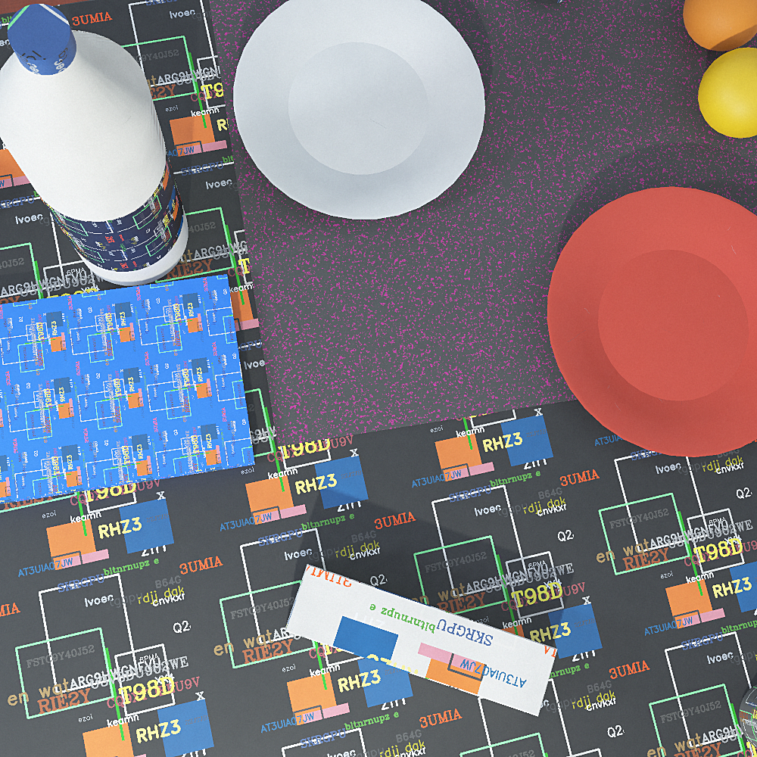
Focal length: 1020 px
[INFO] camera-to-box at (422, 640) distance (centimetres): 72.9
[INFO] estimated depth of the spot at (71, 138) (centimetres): 54.8
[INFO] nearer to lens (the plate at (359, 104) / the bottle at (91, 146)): bottle
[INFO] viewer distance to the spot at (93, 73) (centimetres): 53.3
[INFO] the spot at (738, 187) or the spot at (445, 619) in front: spot at (445, 619)
